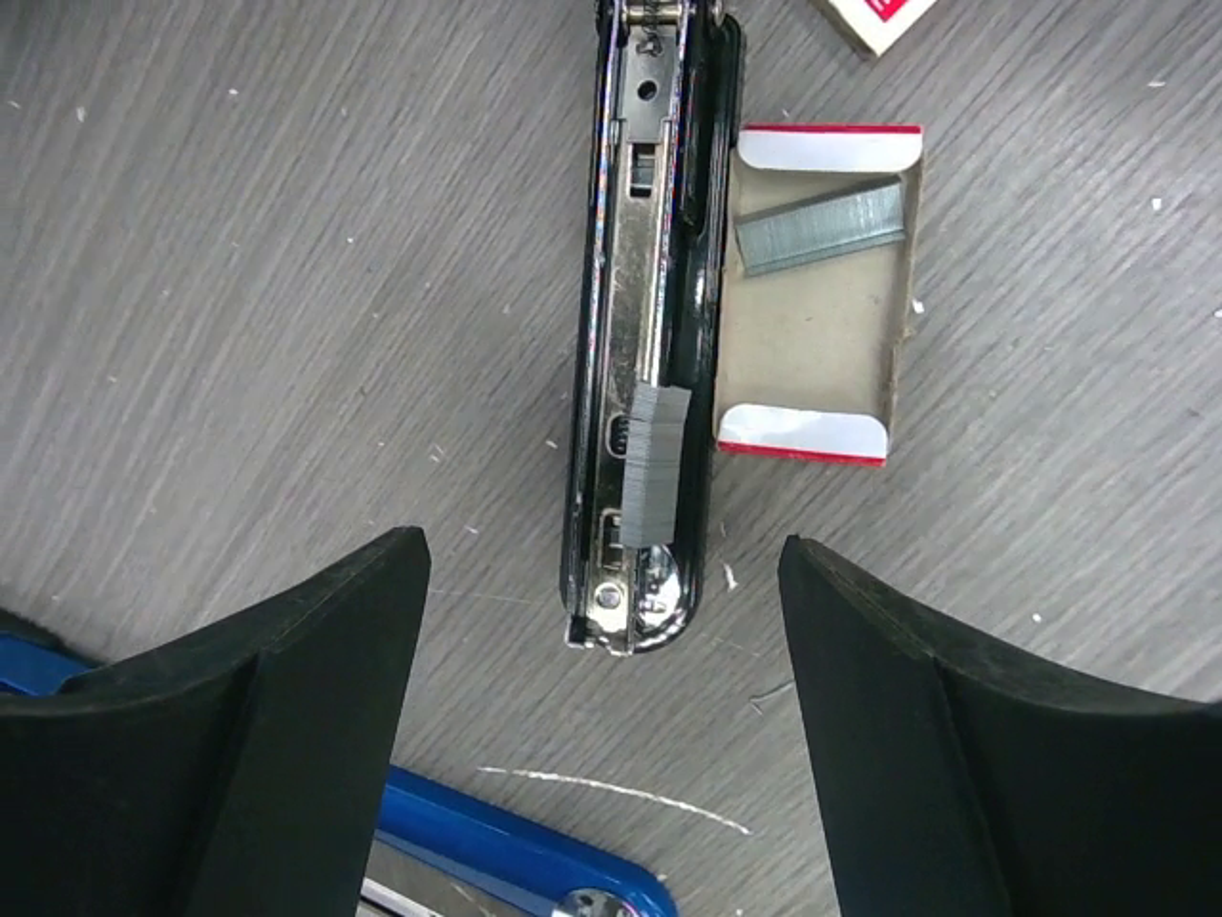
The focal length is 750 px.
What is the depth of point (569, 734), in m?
0.212
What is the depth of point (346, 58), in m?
0.194
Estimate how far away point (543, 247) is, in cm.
18.9
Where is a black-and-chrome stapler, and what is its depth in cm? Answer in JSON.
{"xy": [669, 56], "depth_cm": 14.9}
